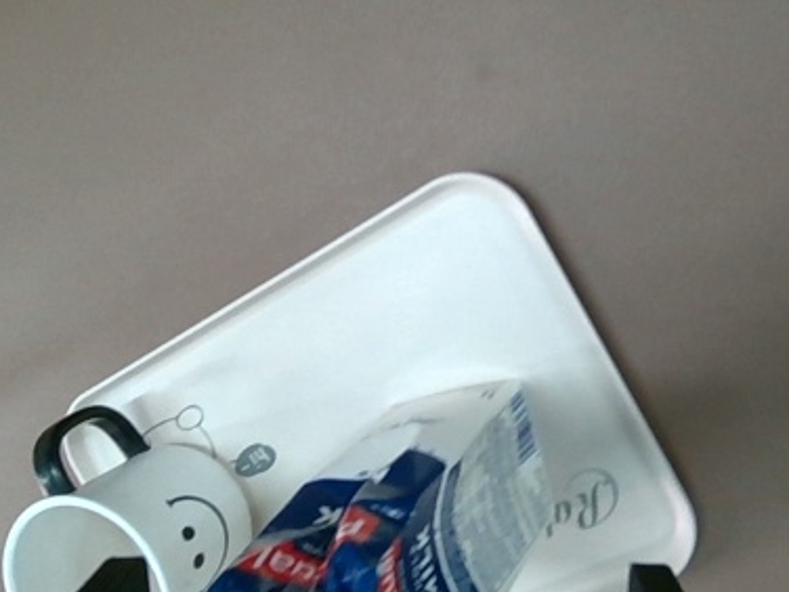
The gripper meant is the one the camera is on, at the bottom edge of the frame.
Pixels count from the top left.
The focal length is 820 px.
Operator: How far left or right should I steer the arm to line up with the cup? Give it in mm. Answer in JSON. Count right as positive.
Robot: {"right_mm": -122}
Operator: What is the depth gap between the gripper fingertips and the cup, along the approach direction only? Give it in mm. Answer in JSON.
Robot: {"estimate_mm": 225}
